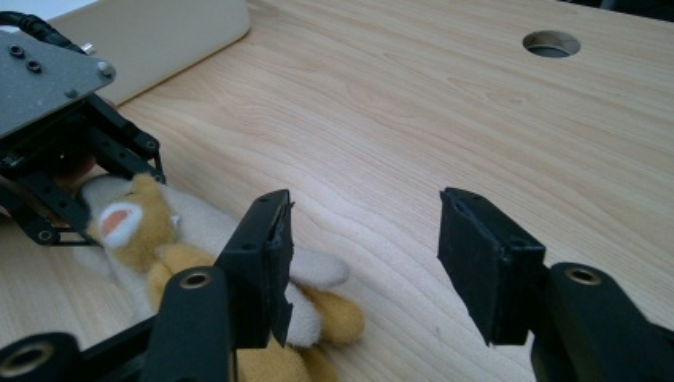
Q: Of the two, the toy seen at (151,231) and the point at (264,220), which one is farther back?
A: the toy seen at (151,231)
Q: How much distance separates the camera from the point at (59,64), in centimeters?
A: about 16.4 centimeters
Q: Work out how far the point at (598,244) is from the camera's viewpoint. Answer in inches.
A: about 8.0 inches
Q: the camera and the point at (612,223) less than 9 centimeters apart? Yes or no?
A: no
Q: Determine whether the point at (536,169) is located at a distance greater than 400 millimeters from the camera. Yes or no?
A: no
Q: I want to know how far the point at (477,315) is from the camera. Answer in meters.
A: about 0.081 meters
